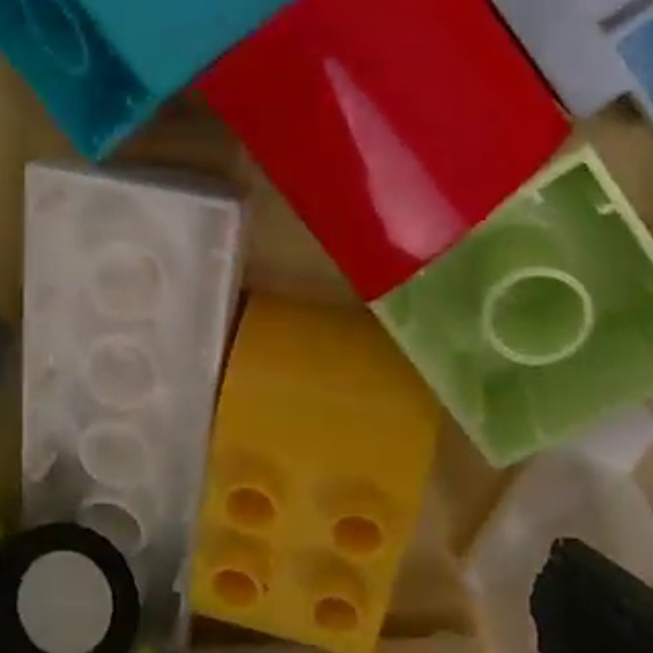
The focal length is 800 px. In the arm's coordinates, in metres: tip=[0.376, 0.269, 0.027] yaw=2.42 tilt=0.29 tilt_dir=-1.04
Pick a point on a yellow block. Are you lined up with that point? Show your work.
Yellow block: pixel (319, 470)
Spot straight below the gripper: (294, 464)
Gap right in the picture ≈ 0.003 m
Gap up in the picture ≈ -0.001 m
Picture right, in the arm's axes = (cos(yaw), sin(yaw)) = (cos(2.42), sin(2.42)) = (-0.751, 0.661)
Picture up, in the arm's axes = (-sin(yaw), cos(yaw)) = (-0.661, -0.751)
Move = gap right × picture right + gap up × picture up = 0.003 × (-0.751, 0.661) + (-0.001) × (-0.661, -0.751) = (-0.002, 0.003) m
Target = tip + move = (0.376, 0.269) + (-0.002, 0.003) = (0.374, 0.272) m
Length of the move = √((-0.002)² + 0.003²) = 0.004 m
Lined up (within 0.02 m)? 0.004 < 0.02, so yes
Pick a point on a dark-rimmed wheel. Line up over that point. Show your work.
Dark-rimmed wheel: pixel (54, 613)
Spot straight below the gripper: (294, 464)
Gap right in the picture ≈ -0.036 m
Gap up in the picture ≈ -0.027 m
Picture right, in the arm's axes = (cos(yaw), sin(yaw)) = (cos(2.42), sin(2.42)) = (-0.751, 0.661)
Picture up, in the arm's axes = (-sin(yaw), cos(yaw)) = (-0.661, -0.751)
Move = gap right × picture right + gap up × picture up = -0.036 × (-0.751, 0.661) + (-0.027) × (-0.661, -0.751) = (0.045, -0.004) m
Target = tip + move = (0.376, 0.269) + (0.045, -0.004) = (0.421, 0.265) m
Length of the move = √(0.045² + (-0.004)²) = 0.045 m
Already lined up (within 0.02 m)? 0.045 ≥ 0.02, so no
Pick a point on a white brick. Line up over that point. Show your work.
White brick: pixel (123, 347)
Spot straight below the gripper: (294, 464)
Gap right in the picture ≈ -0.028 m
Gap up in the picture ≈ 0.014 m
Picture right, in the arm's axes = (cos(yaw), sin(yaw)) = (cos(2.42), sin(2.42)) = (-0.751, 0.661)
Picture up, in the arm's axes = (-sin(yaw), cos(yaw)) = (-0.661, -0.751)
Move = gap right × picture right + gap up × picture up = -0.028 × (-0.751, 0.661) + 0.014 × (-0.661, -0.751) = (0.012, -0.029) m
Target = tip + move = (0.376, 0.269) + (0.012, -0.029) = (0.388, 0.240) m
Length of the move = √(0.012² + (-0.029)²) = 0.031 m
Already lined up (within 0.02 m)? 0.031 ≥ 0.02, so no
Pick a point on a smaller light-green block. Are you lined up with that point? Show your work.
Smaller light-green block: pixel (551, 305)
Spot straight below the gripper: (294, 464)
Gap right in the picture ≈ 0.032 m
Gap up in the picture ≈ 0.028 m
Picture right, in the arm's axes = (cos(yaw), sin(yaw)) = (cos(2.42), sin(2.42)) = (-0.751, 0.661)
Picture up, in the arm's axes = (-sin(yaw), cos(yaw)) = (-0.661, -0.751)
Move = gap right × picture right + gap up × picture up = 0.032 × (-0.751, 0.661) + 0.028 × (-0.661, -0.751) = (-0.043, 0.000) m
Target = tip + move = (0.376, 0.269) + (-0.043, 0.000) = (0.333, 0.269) m
Length of the move = √((-0.043)² + 0.000²) = 0.043 m
Lined up (within 0.02 m)? 0.043 ≥ 0.02, so no
